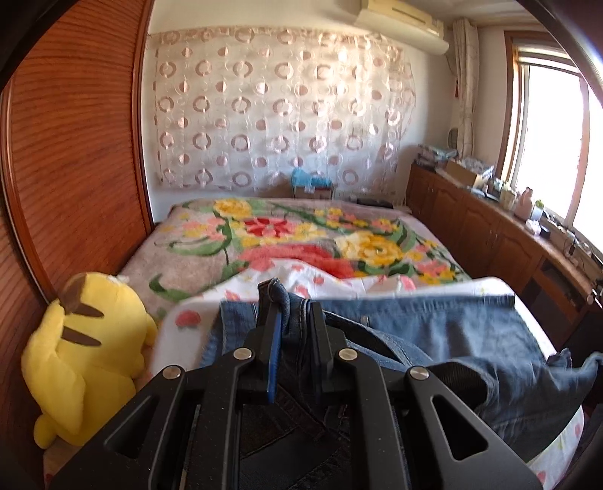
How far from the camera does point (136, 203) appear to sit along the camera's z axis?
84.3 centimetres

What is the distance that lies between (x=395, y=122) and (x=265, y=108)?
3.557 feet

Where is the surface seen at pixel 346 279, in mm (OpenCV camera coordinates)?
(166, 83, 757)

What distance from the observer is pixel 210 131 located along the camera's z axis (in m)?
1.556

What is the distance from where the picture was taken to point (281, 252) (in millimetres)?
862

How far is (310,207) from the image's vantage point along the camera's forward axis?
1254 mm

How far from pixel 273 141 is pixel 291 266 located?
1363 millimetres

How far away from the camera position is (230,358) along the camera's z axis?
2.83 inches

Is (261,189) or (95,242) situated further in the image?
(261,189)

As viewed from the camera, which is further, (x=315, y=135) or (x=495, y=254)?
(x=315, y=135)

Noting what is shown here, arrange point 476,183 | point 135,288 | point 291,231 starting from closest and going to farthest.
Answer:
point 135,288 → point 291,231 → point 476,183

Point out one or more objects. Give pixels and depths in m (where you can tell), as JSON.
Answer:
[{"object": "wooden wardrobe", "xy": [68, 150]}, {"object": "floral blanket", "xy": [302, 233], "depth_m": 1.014}, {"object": "yellow plush toy", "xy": [87, 354]}]

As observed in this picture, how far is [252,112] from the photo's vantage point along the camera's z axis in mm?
1526

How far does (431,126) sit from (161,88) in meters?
2.374

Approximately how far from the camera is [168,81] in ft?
4.078

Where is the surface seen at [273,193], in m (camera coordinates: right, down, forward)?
(-0.192, -0.505, 1.908)

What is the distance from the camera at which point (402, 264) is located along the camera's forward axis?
88.0cm

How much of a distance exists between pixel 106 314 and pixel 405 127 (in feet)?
7.383
